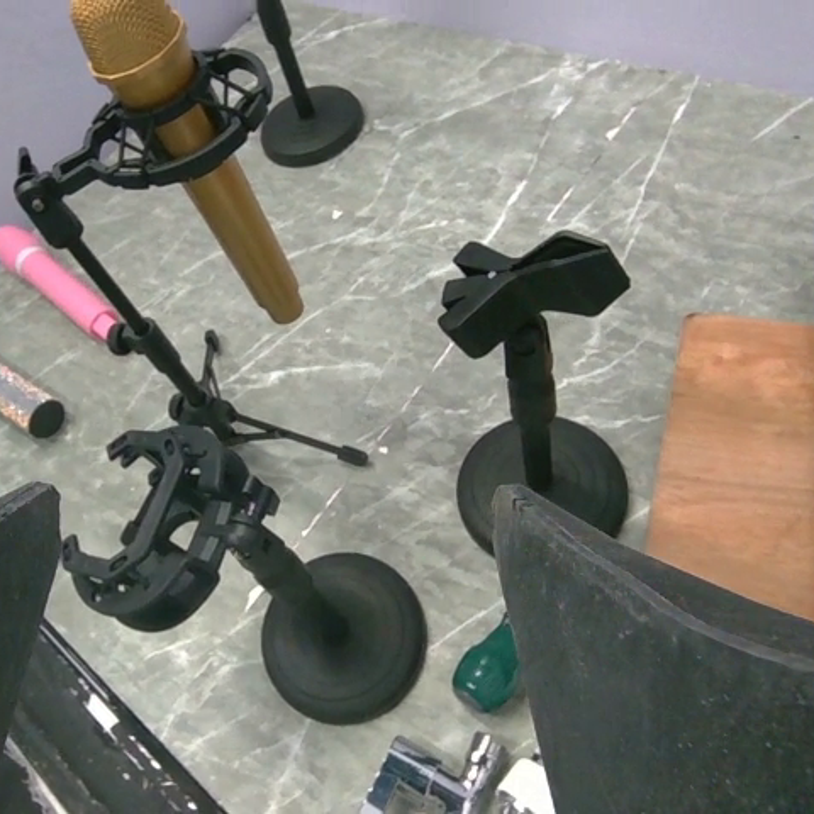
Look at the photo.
Check: the chrome tap at (414, 779) lies to the left of the end effector?
no
The wooden board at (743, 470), left or right of the fingertips, and how much? Report lengths in m.
I need to move sideways to line up with the wooden board, and the move is 0.281 m right.
camera to the wooden board distance pls
Report lengths in m.
The image puts the wooden board at a depth of 0.454 m.
Which side of the fingers is the green screwdriver on, and how far over? Report lengths in m.
Relative to the jaws, the side-to-side position of the green screwdriver is 0.111 m right.
